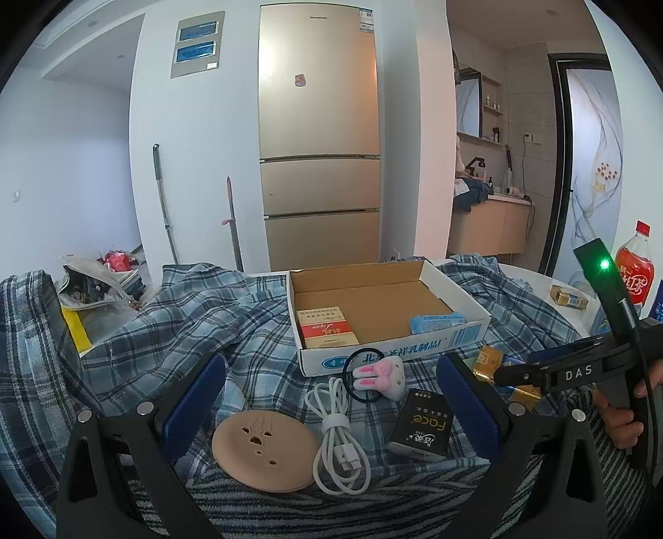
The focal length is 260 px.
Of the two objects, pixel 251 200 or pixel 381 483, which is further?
pixel 251 200

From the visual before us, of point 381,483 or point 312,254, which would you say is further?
point 312,254

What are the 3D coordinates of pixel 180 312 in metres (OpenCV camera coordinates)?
(-0.212, 0.046, 0.313)

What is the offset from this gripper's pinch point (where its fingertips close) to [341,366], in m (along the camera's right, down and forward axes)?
(0.010, 0.052, 0.117)

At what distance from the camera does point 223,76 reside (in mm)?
1065

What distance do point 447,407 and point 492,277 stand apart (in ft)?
0.901

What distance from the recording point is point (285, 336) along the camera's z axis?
316 millimetres

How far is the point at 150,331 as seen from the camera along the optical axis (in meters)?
0.241

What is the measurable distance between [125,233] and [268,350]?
135.12 inches

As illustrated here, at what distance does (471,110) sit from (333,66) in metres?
1.369

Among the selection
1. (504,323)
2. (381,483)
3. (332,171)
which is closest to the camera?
(381,483)

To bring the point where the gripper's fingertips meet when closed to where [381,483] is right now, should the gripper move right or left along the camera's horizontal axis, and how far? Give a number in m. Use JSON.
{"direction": "right", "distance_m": 0.034}

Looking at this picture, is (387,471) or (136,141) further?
(136,141)

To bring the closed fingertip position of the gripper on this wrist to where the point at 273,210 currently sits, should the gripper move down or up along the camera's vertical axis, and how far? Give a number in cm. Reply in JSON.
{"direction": "up", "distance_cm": 32.8}

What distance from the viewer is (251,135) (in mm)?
1287

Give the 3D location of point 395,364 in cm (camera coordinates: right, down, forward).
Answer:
(6.1, 8.1, 22.9)

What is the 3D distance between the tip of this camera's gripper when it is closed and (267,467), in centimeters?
9.8

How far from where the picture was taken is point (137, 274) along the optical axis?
1.360 ft

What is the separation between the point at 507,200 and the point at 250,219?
5.465 feet

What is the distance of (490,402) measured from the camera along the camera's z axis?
67mm

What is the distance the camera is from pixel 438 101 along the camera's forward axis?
1.000 meters

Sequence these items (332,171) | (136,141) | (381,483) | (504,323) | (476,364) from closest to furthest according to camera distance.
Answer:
(381,483), (476,364), (504,323), (332,171), (136,141)

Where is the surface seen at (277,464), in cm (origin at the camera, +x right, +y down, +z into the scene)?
(-3.6, 12.2, 13.4)

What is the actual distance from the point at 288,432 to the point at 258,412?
0.030 metres

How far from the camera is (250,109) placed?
3.972ft

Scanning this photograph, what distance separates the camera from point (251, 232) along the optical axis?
155.1 centimetres

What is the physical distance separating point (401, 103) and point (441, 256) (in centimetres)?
93.9
